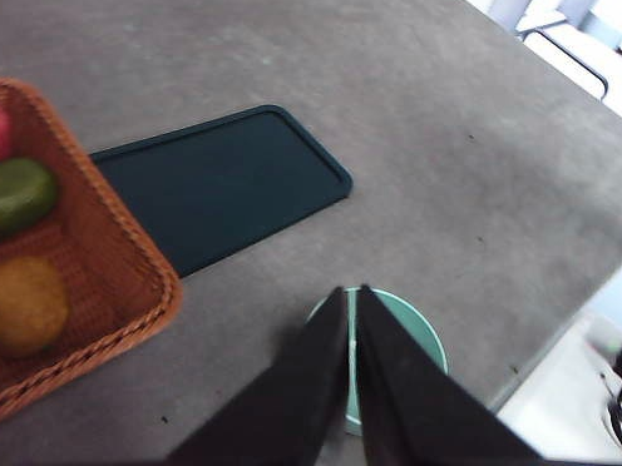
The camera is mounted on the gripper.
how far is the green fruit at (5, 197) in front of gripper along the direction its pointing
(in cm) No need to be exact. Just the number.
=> 30
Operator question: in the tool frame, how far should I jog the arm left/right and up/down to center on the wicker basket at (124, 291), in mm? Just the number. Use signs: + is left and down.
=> 178, 176
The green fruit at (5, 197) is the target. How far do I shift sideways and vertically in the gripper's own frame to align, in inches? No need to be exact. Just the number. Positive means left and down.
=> 10, 4
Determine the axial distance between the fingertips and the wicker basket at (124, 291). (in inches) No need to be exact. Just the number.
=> 11
